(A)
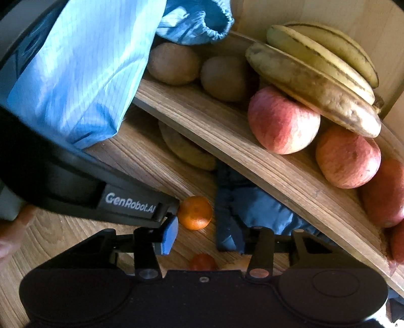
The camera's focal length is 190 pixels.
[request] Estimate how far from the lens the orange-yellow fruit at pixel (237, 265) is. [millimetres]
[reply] 161 mm
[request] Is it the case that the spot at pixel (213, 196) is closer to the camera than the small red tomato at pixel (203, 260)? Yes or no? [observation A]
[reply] No
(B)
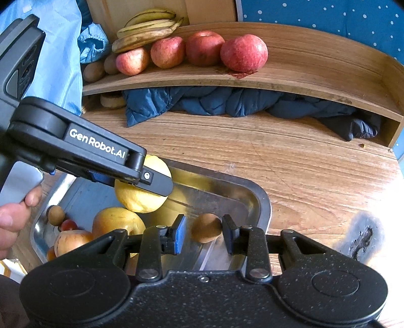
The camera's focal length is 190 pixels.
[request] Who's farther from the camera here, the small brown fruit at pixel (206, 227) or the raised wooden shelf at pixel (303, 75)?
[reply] The raised wooden shelf
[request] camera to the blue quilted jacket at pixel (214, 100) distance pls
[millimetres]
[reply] 279 mm
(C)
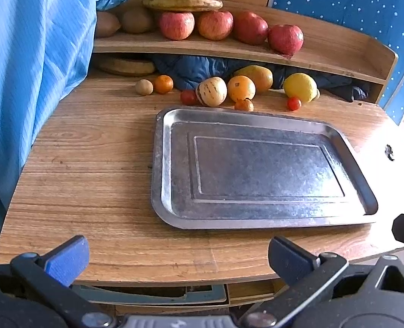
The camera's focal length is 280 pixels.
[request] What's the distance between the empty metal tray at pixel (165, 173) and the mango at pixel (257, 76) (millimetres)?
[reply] 253 mm
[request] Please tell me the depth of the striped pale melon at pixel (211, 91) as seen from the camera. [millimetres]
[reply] 418 mm
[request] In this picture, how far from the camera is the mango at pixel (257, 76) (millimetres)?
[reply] 471 mm
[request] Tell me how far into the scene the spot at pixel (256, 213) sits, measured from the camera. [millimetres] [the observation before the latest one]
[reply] 172 mm
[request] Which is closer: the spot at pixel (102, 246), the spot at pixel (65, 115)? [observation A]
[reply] The spot at pixel (102, 246)
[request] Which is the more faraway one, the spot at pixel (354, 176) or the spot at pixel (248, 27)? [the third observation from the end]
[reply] The spot at pixel (248, 27)
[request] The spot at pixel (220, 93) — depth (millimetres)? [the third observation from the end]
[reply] 176 mm
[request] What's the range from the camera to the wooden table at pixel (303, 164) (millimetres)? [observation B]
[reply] 208 mm
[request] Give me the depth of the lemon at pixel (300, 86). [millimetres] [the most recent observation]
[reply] 473 mm
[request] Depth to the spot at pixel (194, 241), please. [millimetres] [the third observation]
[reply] 287 mm
